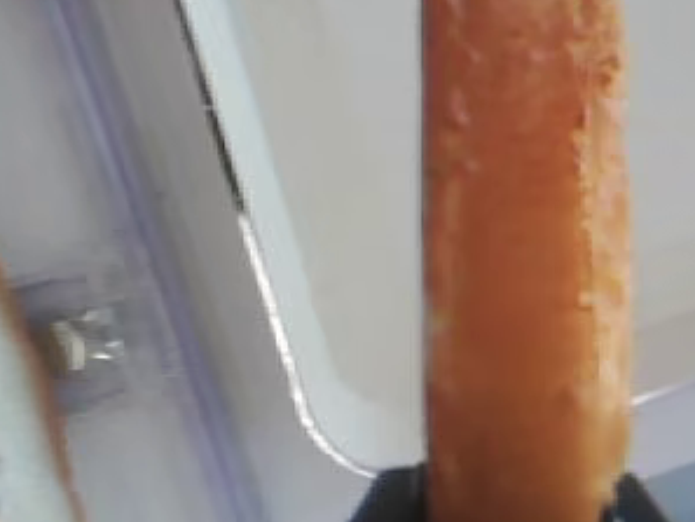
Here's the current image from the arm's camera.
more distant of pixel column 277, row 352 / pixel column 497, row 188:
pixel column 277, row 352
pixel column 314, row 445 depth estimate:
30.1 cm
true distance pixel column 157, row 188 to pixel column 272, row 253:
3.2 cm
pixel column 277, row 352 ↔ pixel column 270, row 338 distance:
0.4 cm
point-to-point distance pixel column 279, row 462–pixel column 497, row 188:
21.8 cm
pixel column 270, row 338 depth estimate:
29.3 cm
